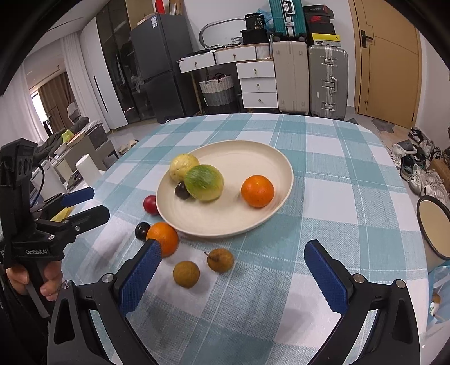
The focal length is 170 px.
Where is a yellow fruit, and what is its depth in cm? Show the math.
Pixel: (183, 166)
Endpoints: (170, 177), (192, 154)
Span in the image = √((192 − 170)² + (177 − 154)²) = 32 px
Real span ≈ 4.9 cm
Distance from the camera = focal length × real span ÷ span in the image = 170 × 4.9 ÷ 32 = 26.0 cm
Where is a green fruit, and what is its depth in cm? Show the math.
Pixel: (204, 183)
Endpoints: (196, 165), (213, 201)
Span in the image = √((213 − 196)² + (201 − 165)²) = 40 px
Real span ≈ 5.2 cm
Distance from the camera = focal length × real span ÷ span in the image = 170 × 5.2 ÷ 40 = 22.1 cm
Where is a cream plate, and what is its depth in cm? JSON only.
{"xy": [253, 157], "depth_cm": 28.8}
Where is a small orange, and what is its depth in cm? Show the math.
Pixel: (257, 191)
Endpoints: (246, 179), (269, 203)
Span in the image = √((269 − 246)² + (203 − 179)²) = 33 px
Real span ≈ 4.0 cm
Distance from the camera = focal length × real span ÷ span in the image = 170 × 4.0 ÷ 33 = 20.6 cm
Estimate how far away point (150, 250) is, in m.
0.093
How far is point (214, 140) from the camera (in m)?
0.378
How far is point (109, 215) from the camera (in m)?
0.142
